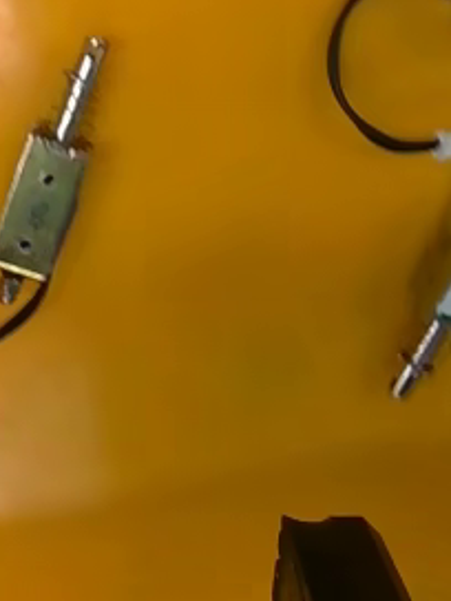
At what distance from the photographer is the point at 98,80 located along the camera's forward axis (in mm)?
189

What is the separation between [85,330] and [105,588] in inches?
2.88

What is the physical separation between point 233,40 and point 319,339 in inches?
2.99

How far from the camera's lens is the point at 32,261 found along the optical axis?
186 mm

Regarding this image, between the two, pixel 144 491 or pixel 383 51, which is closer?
pixel 383 51

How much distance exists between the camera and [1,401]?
216 mm

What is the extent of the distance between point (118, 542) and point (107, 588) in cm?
1.4

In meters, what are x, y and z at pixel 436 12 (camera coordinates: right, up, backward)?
(0.047, 0.064, -0.195)

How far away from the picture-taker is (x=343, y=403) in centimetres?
23.0

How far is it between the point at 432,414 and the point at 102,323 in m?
0.086

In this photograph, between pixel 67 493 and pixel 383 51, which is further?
pixel 67 493

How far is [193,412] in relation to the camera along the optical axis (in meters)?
0.225

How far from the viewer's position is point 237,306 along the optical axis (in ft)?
0.707

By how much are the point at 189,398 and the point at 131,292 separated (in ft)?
0.103

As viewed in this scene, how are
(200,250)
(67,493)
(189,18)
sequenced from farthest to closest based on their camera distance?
1. (67,493)
2. (200,250)
3. (189,18)

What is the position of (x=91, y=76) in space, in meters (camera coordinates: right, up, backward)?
(-0.029, 0.048, -0.183)

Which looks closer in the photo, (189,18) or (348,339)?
(189,18)

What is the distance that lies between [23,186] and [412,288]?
9.7 cm

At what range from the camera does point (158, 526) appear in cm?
23.6

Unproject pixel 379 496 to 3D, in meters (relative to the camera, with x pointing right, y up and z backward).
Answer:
(0.038, -0.048, -0.242)

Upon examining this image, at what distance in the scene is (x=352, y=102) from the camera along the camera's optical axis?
0.656 feet

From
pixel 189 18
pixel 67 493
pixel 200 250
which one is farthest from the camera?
pixel 67 493

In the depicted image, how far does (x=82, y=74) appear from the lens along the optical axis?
0.182m
